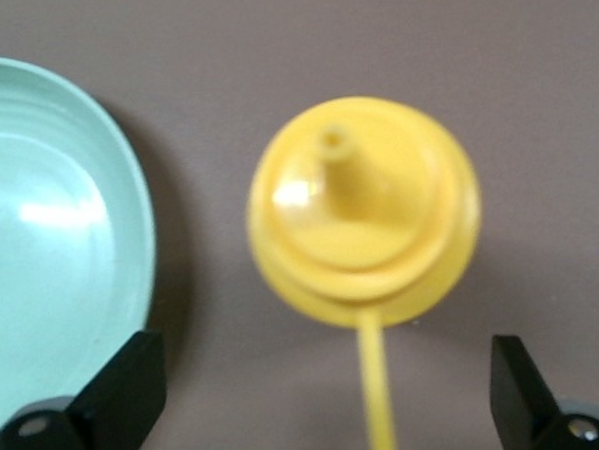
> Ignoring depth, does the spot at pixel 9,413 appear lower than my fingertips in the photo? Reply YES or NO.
YES.
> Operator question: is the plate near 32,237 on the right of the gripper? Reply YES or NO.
NO
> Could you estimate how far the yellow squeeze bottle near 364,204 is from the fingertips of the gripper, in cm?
That's about 8 centimetres.
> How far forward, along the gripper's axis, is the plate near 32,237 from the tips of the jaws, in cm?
Roughly 9 centimetres ahead of the tips.
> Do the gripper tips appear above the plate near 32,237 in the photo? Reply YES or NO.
NO.
